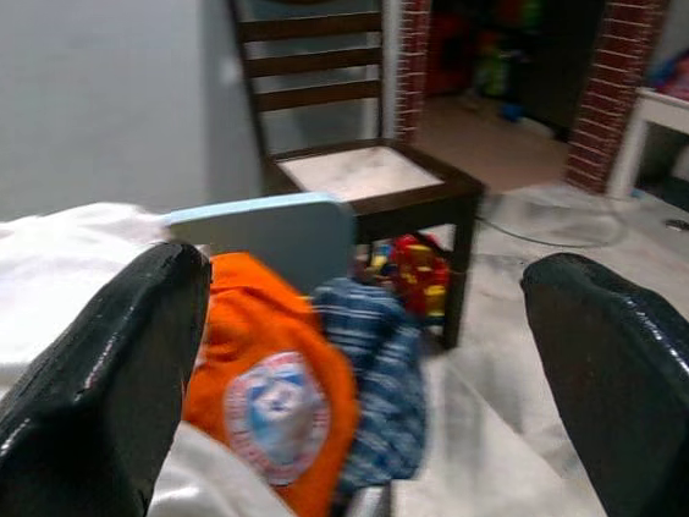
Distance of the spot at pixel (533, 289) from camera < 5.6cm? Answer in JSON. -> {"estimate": false}
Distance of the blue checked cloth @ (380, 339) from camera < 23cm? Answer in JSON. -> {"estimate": false}
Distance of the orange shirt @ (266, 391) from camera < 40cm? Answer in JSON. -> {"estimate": true}
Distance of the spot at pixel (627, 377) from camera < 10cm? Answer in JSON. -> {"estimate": true}
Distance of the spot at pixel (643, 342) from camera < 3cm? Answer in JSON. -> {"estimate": false}
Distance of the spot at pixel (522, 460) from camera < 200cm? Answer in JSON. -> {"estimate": true}
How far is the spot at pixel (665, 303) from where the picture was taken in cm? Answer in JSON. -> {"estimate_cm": 7}
